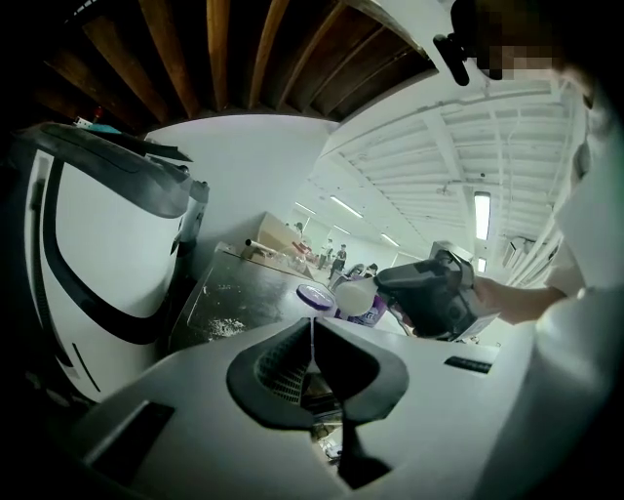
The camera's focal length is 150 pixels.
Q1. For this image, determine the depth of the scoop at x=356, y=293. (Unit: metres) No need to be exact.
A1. Approximately 0.2 m

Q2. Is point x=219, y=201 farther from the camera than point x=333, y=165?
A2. No

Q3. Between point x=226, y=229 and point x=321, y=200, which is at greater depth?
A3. Point x=321, y=200

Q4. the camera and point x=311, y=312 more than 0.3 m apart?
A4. Yes

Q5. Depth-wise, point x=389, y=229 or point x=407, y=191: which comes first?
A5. Point x=407, y=191

